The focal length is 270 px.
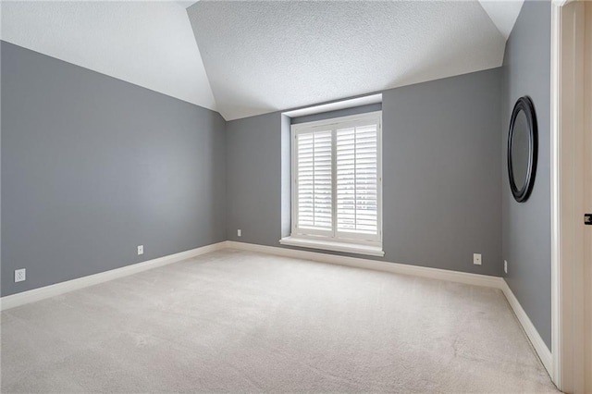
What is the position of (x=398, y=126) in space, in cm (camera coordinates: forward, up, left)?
(352, 93, -135)

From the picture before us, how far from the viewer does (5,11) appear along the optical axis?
236 centimetres

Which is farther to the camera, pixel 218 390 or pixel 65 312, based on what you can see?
pixel 65 312

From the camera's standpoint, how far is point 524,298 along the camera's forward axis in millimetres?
2113

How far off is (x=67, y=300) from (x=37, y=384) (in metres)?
1.48

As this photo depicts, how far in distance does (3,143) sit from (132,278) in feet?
6.20

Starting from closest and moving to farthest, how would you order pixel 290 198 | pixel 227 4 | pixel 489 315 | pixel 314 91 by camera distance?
pixel 489 315 < pixel 227 4 < pixel 314 91 < pixel 290 198

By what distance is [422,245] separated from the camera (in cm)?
336

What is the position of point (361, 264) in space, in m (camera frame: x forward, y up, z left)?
(3.79, -0.97, -0.93)

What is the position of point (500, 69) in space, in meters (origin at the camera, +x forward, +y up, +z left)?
(2.91, 1.38, -2.23)

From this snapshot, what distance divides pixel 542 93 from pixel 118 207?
14.3 feet

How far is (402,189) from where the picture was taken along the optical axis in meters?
3.49

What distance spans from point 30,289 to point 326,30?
13.5 feet

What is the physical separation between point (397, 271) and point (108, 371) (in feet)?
10.2

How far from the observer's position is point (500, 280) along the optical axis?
9.48 ft

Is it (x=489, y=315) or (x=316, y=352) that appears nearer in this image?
(x=316, y=352)

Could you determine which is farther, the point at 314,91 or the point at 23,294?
the point at 314,91

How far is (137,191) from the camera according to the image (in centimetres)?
369

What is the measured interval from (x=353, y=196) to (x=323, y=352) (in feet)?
8.56

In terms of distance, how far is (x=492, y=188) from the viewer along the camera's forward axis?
116 inches

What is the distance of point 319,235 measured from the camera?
4.45 meters

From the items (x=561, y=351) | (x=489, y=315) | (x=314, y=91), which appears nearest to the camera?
(x=561, y=351)

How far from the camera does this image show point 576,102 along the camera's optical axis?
4.72 feet
